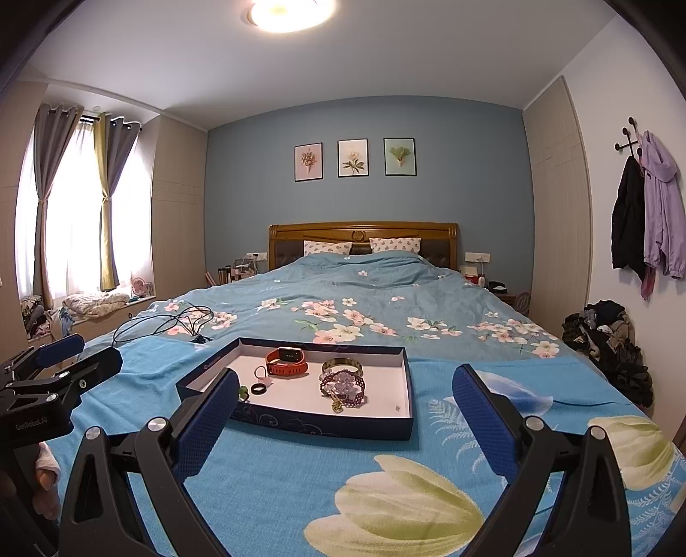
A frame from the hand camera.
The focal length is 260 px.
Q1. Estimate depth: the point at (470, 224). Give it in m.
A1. 2.197 m

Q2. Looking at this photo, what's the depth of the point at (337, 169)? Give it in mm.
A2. 2333 mm

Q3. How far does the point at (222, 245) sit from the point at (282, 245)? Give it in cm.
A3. 82.7 cm

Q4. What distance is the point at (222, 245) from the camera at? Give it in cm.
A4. 274.5 cm

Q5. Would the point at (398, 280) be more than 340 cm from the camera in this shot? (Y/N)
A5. N

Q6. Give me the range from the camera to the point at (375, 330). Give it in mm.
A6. 794 mm

